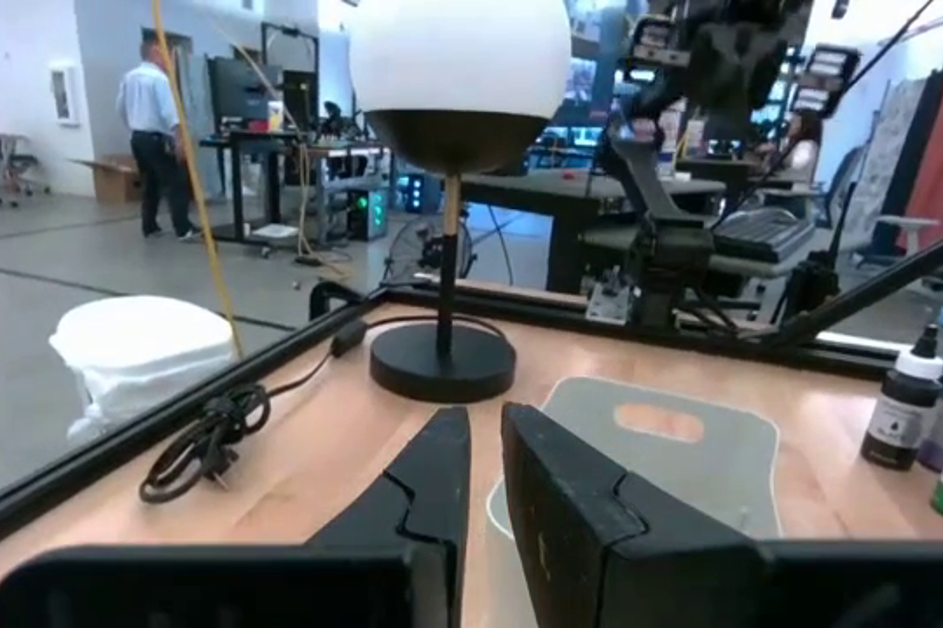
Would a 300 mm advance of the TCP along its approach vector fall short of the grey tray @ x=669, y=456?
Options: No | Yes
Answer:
No
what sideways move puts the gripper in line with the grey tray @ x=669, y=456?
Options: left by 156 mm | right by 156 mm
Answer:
right by 156 mm
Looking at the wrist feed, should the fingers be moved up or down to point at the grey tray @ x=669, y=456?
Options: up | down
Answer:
down
